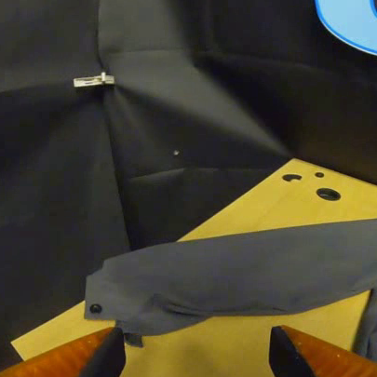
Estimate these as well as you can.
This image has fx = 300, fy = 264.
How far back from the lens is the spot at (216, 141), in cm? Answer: 75 cm or so.
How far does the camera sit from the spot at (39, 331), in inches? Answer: The depth is 11 in.
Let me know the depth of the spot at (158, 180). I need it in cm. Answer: The camera is 76 cm from the spot at (158, 180).
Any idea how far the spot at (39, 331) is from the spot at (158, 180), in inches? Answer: Looks like 21 in.
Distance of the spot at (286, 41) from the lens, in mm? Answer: Its depth is about 530 mm.
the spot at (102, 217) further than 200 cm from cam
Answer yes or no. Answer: no
